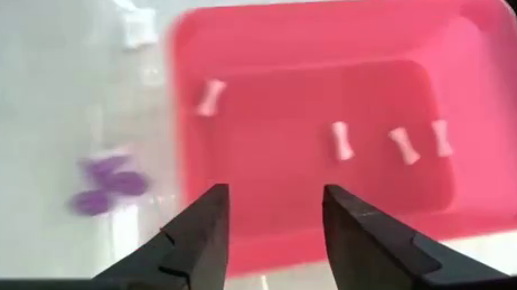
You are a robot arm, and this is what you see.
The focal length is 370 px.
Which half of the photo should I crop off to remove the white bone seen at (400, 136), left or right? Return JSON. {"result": "right"}
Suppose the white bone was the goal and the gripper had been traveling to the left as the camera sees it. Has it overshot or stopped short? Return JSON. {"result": "overshot"}
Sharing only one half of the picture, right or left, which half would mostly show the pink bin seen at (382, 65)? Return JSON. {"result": "right"}
